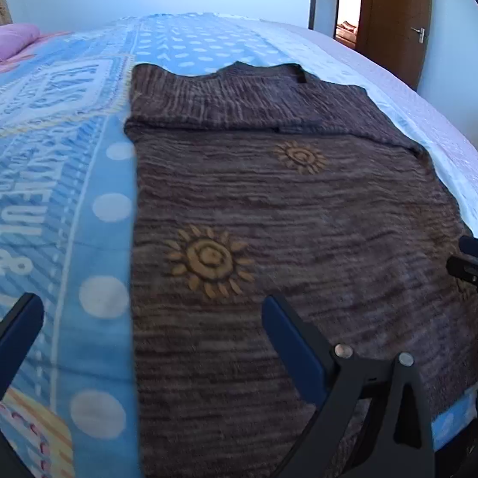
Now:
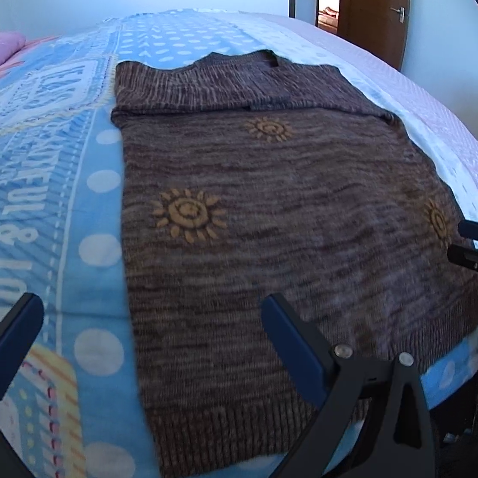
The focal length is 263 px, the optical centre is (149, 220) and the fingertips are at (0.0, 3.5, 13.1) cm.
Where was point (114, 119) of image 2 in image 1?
[128, 130]
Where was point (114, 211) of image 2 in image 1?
[122, 248]
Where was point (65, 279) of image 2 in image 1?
[62, 328]
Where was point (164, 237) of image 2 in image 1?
[181, 289]
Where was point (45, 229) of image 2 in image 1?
[41, 262]
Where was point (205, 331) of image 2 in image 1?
[218, 402]
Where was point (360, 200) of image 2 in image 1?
[393, 252]
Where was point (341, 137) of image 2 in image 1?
[374, 172]
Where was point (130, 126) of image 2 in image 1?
[146, 141]
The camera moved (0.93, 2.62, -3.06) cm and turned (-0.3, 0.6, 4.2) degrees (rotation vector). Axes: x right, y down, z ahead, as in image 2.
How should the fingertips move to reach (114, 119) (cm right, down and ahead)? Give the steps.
Match in image 1: (128, 130)
Lens distortion: too large to triangulate
Estimated depth ≈ 28.7 cm
Right of the camera ≈ -4.1 cm
Down from the camera ≈ -11.8 cm
From the fingertips = (right, down, depth) − fingertips = (-4.1, -11.8, 28.7) − (0.0, 3.5, 13.1) = (-4.1, -15.3, 15.6) cm
Between the fingers? no
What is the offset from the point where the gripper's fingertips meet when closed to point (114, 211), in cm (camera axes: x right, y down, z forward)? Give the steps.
Match in image 1: (122, 248)
Lens distortion: small
With the camera's turn undone = (122, 248) rotated by (0.3, -0.6, -4.2) degrees = (121, 249)
Disparity in y = 249 − 211 = 38 px
Pixels from centre = 249 − 220 = 29 px
Depth = (focal length × move down − pixels from centre × move ahead) ÷ disparity = (263 × 2.62 − 29 × (-3.06)) ÷ 38 = (689.06 − (-88.74)) ÷ 38 = 777.8 ÷ 38 = 20.5 cm
Right of the camera = (x − centre x) × depth ÷ focal length = (114 − 149) × 20.5 ÷ 263 = -2.7 cm
Down from the camera = (y − centre y) × depth ÷ focal length = (211 − 220) × 20.5 ÷ 263 = -0.7 cm
From the fingertips = (right, down, depth) − fingertips = (-2.7, -0.7, 20.5) − (0.0, 3.5, 13.1) = (-2.7, -4.2, 7.4) cm
Between the fingers? no
